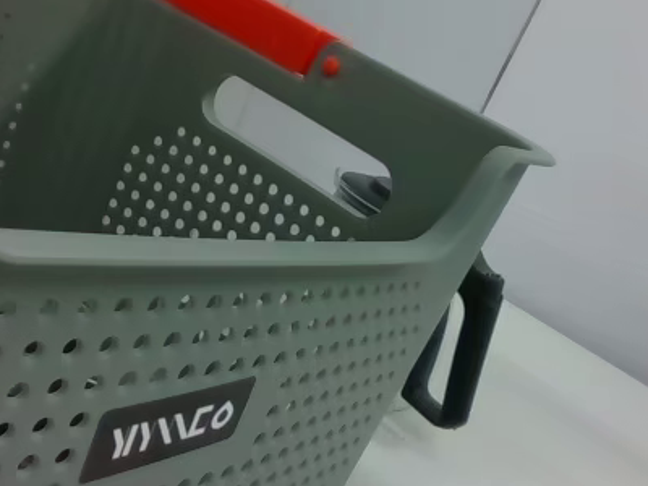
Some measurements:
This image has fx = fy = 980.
Does the spot at [21, 332] appear closer to the camera than the spot at [102, 209] in this picture?
Yes

is the spot at [405, 370] nearer to camera compared to the spot at [601, 251]
Yes

does the camera sit more than 300 mm from the spot at [363, 478]
Yes

Could you estimate how far the spot at [596, 242] is from the camera (mm)? A rough figure will do. Just the number.
928

How far from the spot at [102, 209] is the spot at [601, 251] (mm)? A rough figure will do. Just the number.
564

How far does the camera sit from the spot at [540, 13] (mm)? A rough figure will do. Just the number.
933

What is the true 3D distance from the spot at [540, 13] to the spot at [21, 332] (mm)? A rough figure will do. Just the number.
812

In the actual world, the spot at [596, 242] is how far from the spot at [405, 370] (mm)? A rough figure will do. Just the number.
594

